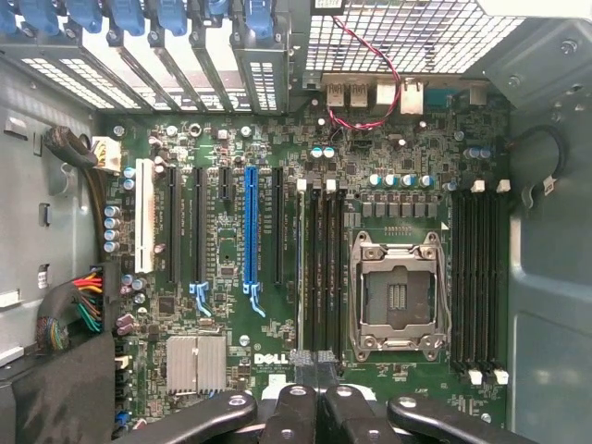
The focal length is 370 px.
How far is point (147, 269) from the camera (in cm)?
27.5
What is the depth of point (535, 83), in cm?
21.7
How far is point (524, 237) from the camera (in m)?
0.28
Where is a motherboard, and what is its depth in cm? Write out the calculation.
Position in the image: (276, 242)
Opposite edges: (111, 258), (506, 260)
Apparent span = √((506 - 111)² + (260 - 258)²) = 395 px
Physical span ≈ 31.7 cm
Depth = focal length × physical span / apparent span = 370 × 31.7 / 395 = 29.7 cm
